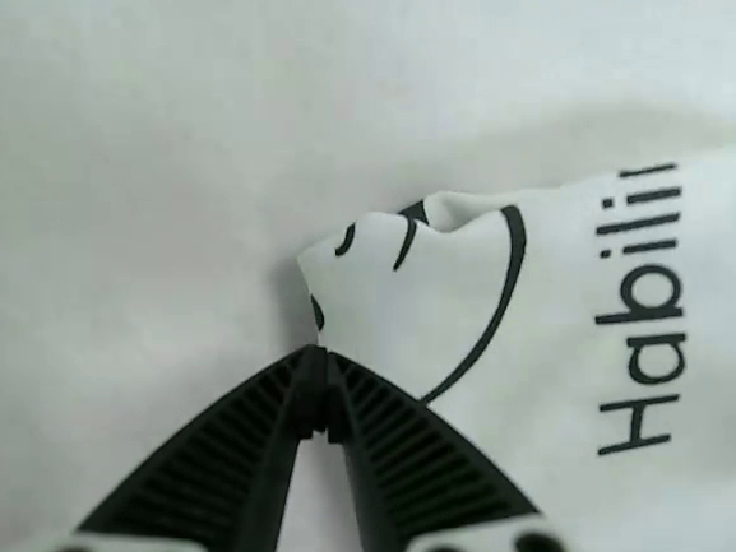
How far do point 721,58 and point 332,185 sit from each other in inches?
4.10

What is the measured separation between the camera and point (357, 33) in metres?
0.145

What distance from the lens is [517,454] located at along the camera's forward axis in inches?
6.12

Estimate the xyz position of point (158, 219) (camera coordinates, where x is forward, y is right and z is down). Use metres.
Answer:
(0.156, -0.057, -0.015)

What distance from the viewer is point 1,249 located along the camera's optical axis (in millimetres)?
157

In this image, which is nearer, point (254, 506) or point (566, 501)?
point (254, 506)

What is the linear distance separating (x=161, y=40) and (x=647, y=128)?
0.415 ft

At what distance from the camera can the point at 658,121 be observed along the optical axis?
15.3cm

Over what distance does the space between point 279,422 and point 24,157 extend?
0.105 meters

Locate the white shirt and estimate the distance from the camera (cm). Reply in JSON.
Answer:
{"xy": [509, 347], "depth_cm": 14.8}

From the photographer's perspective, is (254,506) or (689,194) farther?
(689,194)

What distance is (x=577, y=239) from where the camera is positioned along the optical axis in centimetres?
14.3

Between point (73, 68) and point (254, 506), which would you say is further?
point (73, 68)

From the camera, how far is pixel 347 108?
0.150 meters

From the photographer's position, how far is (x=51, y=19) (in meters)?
0.142

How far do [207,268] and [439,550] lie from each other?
0.358ft

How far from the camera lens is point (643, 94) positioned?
0.151m

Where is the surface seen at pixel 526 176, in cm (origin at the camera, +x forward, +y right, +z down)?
(15.6, 4.2, -2.7)
